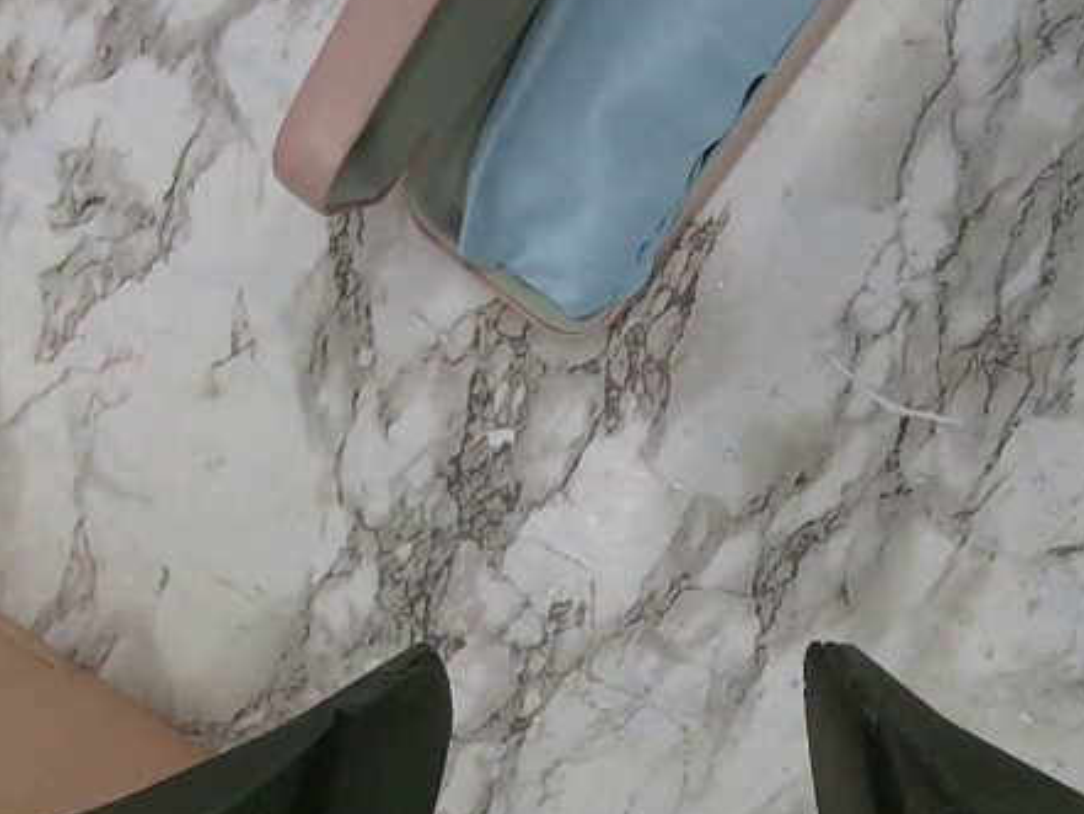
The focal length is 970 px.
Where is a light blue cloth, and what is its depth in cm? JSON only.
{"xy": [650, 45], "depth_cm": 25.5}
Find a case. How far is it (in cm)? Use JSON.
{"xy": [399, 89], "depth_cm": 20.0}
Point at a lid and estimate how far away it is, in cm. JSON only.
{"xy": [436, 13], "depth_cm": 18.9}
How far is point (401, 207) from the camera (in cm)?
27.9
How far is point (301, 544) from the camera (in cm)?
30.8
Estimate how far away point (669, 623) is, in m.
0.30
